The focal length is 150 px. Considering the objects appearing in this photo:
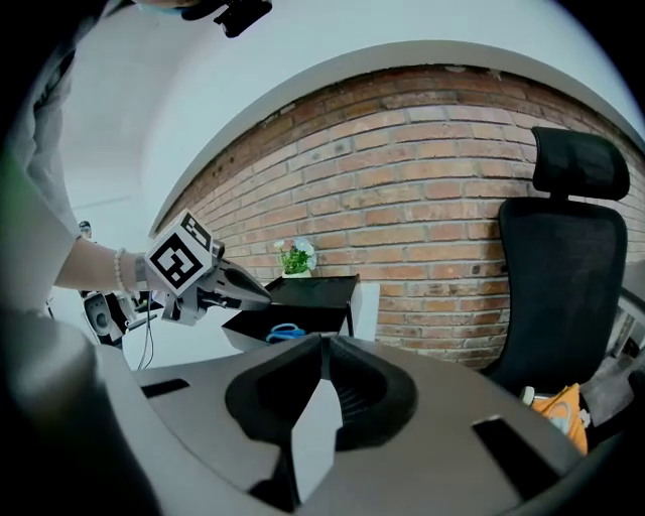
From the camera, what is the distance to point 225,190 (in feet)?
2.313

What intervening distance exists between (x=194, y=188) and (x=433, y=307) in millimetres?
1553

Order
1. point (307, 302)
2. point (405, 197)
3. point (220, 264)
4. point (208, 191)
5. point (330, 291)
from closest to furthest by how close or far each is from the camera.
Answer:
point (220, 264)
point (307, 302)
point (330, 291)
point (405, 197)
point (208, 191)

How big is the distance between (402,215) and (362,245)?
158 mm

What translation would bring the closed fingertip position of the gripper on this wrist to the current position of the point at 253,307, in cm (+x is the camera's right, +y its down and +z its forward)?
(-10.5, 2.6, 11.5)

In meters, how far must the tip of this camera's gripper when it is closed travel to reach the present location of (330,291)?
0.236

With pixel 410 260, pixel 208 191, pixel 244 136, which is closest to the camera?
pixel 410 260

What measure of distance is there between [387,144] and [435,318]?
1.959 ft

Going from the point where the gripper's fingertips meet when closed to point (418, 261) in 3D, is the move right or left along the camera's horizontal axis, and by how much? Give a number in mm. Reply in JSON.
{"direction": "right", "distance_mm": 301}

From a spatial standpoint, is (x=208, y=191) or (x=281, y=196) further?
(x=208, y=191)

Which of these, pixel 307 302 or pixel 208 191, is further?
pixel 208 191

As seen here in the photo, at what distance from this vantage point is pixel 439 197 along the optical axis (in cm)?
35.8

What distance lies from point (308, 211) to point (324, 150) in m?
0.219

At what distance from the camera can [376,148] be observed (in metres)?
0.391

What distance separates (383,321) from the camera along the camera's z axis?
533mm

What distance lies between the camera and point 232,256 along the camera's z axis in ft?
2.667

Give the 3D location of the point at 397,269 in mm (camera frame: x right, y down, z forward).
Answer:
(237, 37, 463)

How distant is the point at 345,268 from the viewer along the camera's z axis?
53.8 centimetres

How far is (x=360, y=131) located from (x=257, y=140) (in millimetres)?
454

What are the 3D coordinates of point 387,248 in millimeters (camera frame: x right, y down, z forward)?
(200, -31, 459)

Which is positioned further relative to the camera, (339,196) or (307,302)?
(339,196)

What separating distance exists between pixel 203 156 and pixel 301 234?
0.699 m

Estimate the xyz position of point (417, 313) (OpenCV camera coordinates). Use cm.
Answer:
(32.9, 19.7, 46.9)

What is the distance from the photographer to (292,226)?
0.581m

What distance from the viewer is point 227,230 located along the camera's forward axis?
0.774m

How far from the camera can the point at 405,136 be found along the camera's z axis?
34.6 centimetres

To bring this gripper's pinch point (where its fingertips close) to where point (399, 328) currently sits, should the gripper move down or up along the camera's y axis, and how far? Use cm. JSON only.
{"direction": "down", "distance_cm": 21.2}
